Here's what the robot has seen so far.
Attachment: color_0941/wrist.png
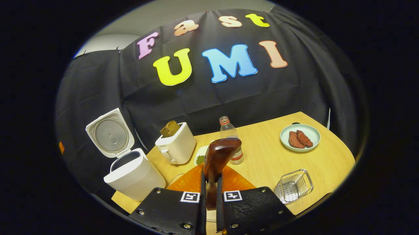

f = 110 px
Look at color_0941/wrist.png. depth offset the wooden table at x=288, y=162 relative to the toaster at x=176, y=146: -17cm
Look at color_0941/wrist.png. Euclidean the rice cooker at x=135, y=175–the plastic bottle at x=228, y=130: 35cm
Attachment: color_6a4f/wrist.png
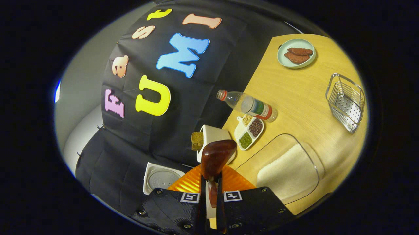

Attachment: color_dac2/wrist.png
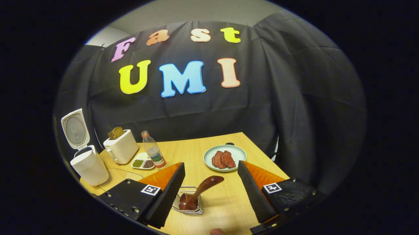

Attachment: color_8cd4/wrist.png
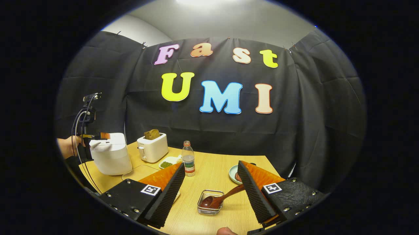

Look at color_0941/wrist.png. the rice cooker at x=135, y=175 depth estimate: 22cm
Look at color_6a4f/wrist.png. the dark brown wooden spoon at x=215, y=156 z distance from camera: 8cm
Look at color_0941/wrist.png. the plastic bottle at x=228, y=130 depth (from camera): 34cm
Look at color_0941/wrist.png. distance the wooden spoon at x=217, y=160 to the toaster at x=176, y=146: 41cm
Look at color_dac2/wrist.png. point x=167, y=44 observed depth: 63cm
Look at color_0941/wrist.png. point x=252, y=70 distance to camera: 63cm
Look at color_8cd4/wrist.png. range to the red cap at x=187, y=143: 46cm
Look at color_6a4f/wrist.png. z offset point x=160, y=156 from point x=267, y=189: 98cm
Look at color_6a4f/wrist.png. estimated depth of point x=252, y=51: 53cm
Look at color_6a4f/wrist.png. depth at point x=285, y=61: 29cm
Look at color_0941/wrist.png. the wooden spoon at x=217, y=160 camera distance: 9cm
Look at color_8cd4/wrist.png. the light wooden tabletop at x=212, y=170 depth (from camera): 55cm
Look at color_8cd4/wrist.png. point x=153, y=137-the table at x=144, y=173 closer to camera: the table at x=144, y=173
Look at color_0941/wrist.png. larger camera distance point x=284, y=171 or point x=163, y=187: point x=163, y=187
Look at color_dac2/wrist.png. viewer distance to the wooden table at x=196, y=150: 58cm
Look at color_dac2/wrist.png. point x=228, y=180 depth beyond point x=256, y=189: 26cm
